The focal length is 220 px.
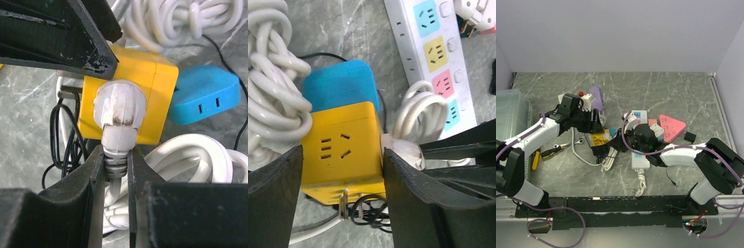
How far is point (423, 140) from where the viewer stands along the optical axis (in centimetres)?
20.9

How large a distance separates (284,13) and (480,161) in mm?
200

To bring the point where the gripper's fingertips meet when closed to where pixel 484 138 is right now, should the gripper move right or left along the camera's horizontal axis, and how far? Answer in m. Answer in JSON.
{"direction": "right", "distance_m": 0.101}

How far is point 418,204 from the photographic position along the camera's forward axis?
6.9 centimetres

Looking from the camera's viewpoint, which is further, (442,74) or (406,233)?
(442,74)

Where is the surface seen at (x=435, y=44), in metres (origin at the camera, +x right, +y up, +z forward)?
(0.074, 0.093, 0.269)

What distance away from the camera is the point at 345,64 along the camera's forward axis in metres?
0.189

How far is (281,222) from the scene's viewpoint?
0.097 metres

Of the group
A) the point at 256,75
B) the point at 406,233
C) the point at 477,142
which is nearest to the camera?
the point at 406,233

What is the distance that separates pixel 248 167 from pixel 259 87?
110mm

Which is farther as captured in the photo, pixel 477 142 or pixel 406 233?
pixel 477 142

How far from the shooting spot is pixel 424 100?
0.194m

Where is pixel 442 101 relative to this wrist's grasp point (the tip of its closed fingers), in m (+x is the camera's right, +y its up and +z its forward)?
(0.079, 0.038, 0.051)

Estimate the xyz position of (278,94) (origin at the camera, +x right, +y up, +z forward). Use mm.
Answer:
(-56, 18, 128)

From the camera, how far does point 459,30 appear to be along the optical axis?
0.292 m

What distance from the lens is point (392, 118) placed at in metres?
0.292

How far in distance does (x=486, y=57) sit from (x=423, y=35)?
0.577ft

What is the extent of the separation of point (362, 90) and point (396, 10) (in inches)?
4.67

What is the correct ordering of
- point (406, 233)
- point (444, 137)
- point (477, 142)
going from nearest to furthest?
1. point (406, 233)
2. point (477, 142)
3. point (444, 137)

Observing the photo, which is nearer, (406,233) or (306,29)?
(406,233)

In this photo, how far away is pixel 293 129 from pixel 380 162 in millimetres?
59

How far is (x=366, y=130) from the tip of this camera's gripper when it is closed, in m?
0.021

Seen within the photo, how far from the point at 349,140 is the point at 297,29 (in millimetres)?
132

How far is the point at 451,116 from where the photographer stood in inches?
12.11

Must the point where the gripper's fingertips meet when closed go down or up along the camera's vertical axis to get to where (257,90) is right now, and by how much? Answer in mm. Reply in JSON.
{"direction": "up", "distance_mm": 39}

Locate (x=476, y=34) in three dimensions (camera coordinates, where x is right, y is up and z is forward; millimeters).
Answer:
(159, 137, 355)

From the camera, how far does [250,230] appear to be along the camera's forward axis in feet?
0.222
